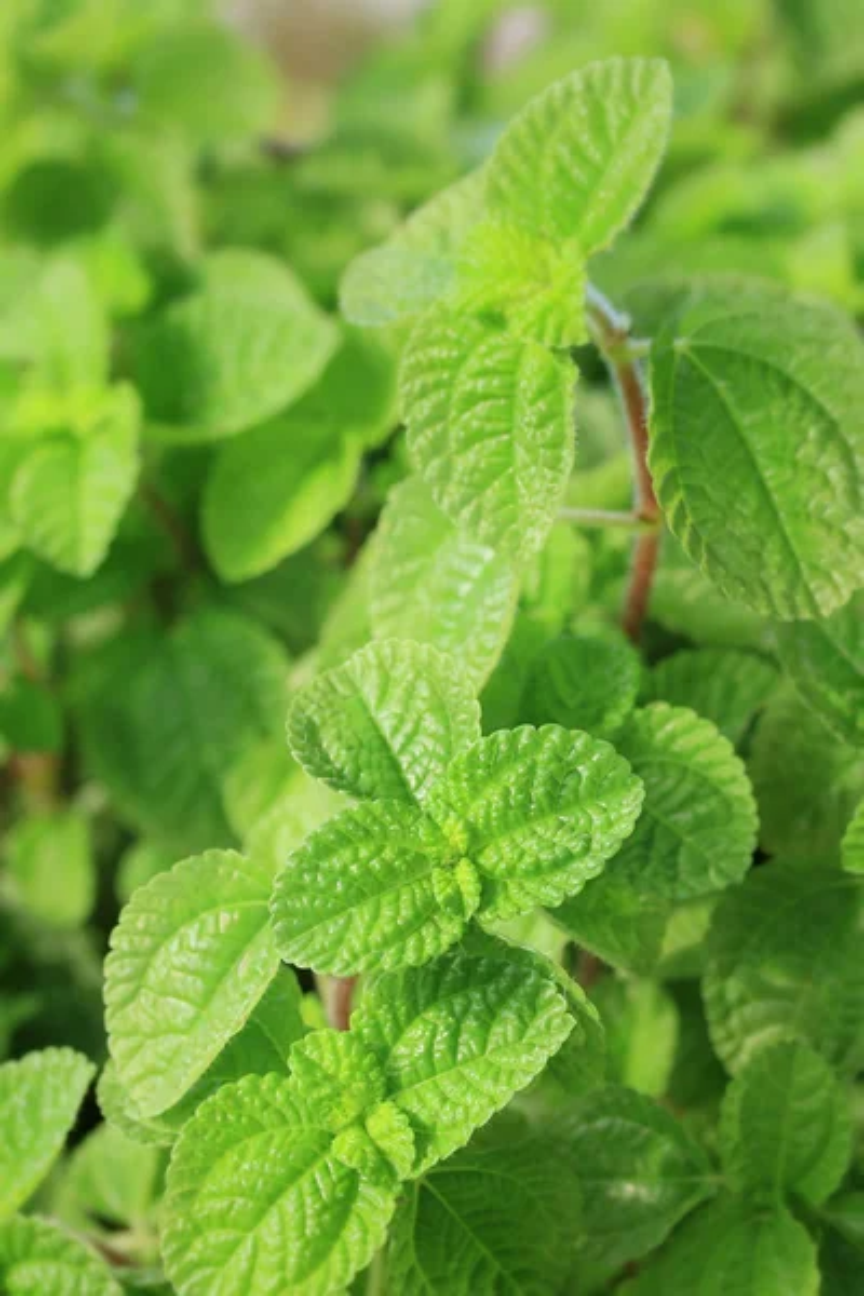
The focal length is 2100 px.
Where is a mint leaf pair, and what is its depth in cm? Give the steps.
Pixel: (437, 815)
Endpoints: (286, 862), (618, 759)
Apparent size = √((618 − 286)² + (862 − 759)²) = 348 px
Actual size ≈ 4.6 cm
Distance from the camera = focal length × actual size ÷ apparent size = 2100 × 4.6 ÷ 348 = 27.8 cm
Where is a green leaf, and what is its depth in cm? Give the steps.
Pixel: (186, 973)
Endpoints: (137, 1104), (232, 852)
Apparent size = √((232 − 137)² + (1104 − 852)²) = 269 px
Actual size ≈ 3.7 cm
Distance from the camera = focal length × actual size ÷ apparent size = 2100 × 3.7 ÷ 269 = 28.9 cm
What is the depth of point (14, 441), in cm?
39.6
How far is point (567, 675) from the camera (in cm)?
30.8
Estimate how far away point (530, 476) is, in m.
0.29
